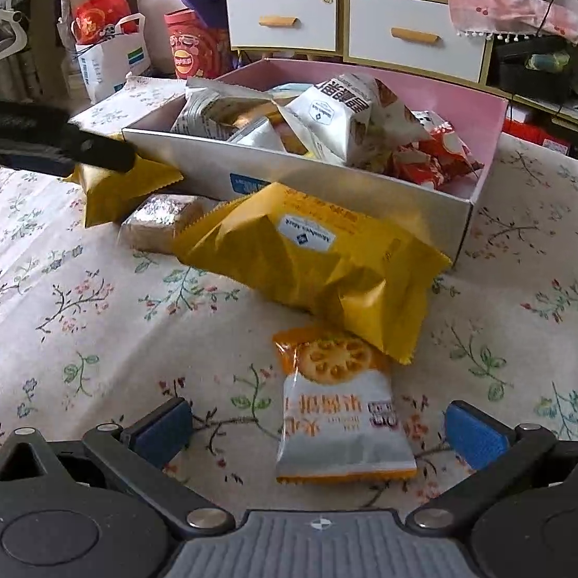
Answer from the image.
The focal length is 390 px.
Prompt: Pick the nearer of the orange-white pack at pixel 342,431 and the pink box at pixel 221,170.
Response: orange-white pack

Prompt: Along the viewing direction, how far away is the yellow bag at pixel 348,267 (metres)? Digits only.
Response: 0.148

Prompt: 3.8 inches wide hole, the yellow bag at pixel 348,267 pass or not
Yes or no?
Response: Yes

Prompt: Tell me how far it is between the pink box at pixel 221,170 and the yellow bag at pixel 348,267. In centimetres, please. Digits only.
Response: 12.3

